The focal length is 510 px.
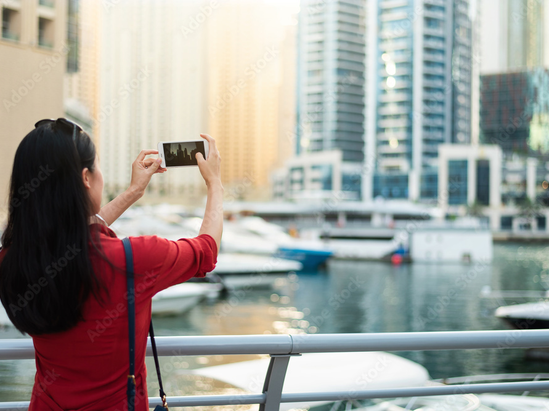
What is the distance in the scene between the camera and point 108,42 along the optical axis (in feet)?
192

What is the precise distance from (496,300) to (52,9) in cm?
1504

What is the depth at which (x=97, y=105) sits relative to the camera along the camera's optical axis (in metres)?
35.5

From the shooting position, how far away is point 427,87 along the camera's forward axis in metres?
61.1

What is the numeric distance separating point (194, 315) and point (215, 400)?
11.8 m

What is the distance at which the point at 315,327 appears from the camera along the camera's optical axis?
12304 millimetres

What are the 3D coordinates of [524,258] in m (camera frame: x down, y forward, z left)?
(3.41, 32.73, -16.18)

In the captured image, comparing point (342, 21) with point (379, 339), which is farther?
point (342, 21)

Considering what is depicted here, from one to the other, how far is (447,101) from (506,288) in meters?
47.0

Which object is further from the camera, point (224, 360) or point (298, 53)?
point (298, 53)

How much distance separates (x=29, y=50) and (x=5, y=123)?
957 millimetres

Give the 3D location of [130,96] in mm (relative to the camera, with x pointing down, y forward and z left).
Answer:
(-12728, 59657, 16874)

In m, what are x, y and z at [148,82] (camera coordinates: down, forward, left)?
(-15.01, 62.21, 15.34)

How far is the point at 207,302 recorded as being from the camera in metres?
14.9

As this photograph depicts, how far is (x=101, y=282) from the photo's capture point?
83 cm

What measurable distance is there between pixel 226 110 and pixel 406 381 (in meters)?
76.5

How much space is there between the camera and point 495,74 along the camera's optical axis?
67.8 meters

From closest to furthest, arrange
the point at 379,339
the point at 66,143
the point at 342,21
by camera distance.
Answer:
the point at 66,143
the point at 379,339
the point at 342,21

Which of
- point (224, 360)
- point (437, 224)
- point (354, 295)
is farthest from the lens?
point (437, 224)

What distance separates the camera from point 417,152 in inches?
2371

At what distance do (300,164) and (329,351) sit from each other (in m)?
60.3

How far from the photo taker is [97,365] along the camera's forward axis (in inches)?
33.5

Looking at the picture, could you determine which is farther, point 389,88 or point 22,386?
point 389,88
